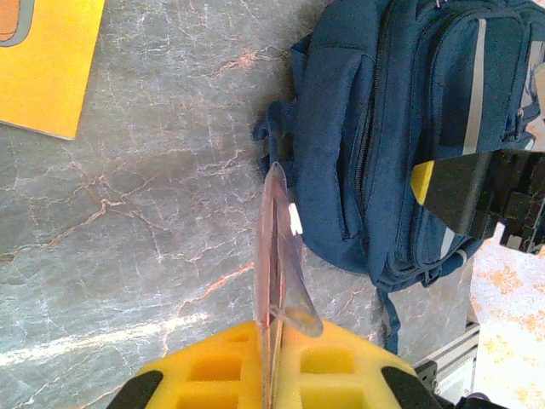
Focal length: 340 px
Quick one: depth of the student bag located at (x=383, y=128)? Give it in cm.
Approximately 24.0 cm

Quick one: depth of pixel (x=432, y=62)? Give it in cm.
Approximately 23.1 cm

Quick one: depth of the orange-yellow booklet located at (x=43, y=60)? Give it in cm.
Approximately 17.0 cm

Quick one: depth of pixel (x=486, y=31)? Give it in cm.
Approximately 26.2 cm

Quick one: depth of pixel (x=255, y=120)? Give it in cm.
Approximately 27.6 cm

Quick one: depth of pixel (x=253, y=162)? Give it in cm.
Approximately 27.9 cm

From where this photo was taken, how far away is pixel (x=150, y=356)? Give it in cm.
Approximately 23.9 cm

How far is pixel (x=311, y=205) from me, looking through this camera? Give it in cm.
Approximately 26.7 cm

